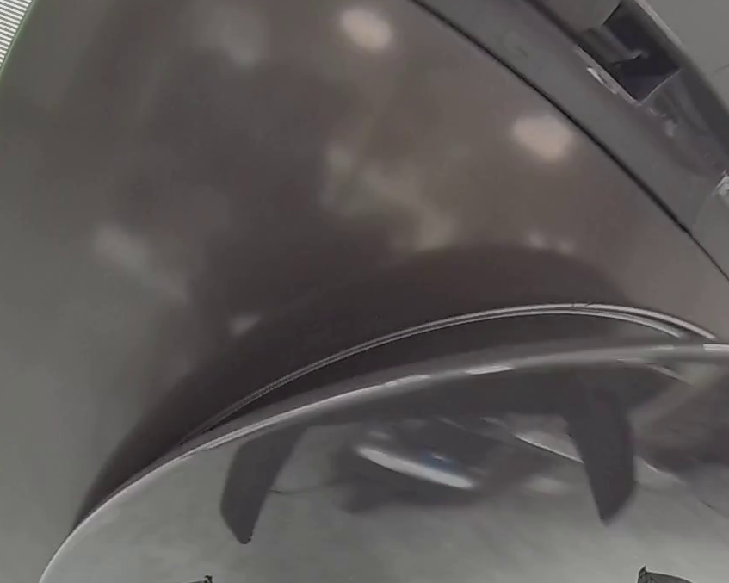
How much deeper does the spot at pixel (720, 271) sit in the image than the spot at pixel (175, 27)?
It's 0.044 metres farther away.

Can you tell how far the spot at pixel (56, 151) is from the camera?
Approximately 0.105 metres.

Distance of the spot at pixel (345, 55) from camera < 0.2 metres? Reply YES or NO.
YES

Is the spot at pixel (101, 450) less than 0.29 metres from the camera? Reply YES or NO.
YES

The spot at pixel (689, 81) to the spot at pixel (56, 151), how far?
0.188 metres or so.

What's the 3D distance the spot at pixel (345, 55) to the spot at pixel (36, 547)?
My estimate is 0.195 metres.

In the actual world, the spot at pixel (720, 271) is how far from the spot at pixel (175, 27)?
My estimate is 0.202 metres.

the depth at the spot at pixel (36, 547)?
0.131 metres.

